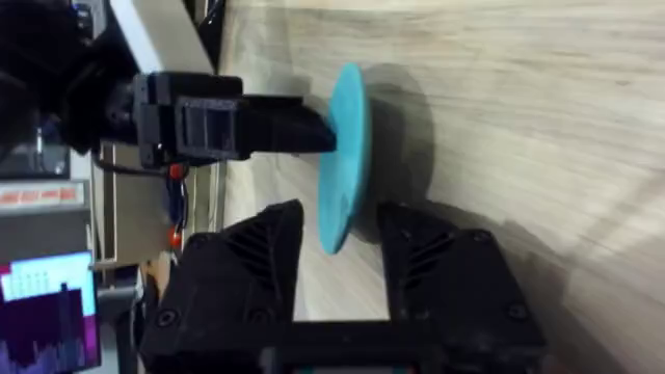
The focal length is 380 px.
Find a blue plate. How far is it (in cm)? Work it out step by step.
Location: (351, 151)
Opposite edges: (335, 253), (354, 65)
Size in the image = sqrt((354 - 335)^2 + (253 - 65)^2) = 189 px
Actual size: about 10.5 cm
Depth = focal length * actual size / size in the image = 380 * 10.5 / 189 = 21.1 cm
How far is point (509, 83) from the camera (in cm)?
16.5
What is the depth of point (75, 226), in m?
2.834
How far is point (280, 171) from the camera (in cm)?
35.9
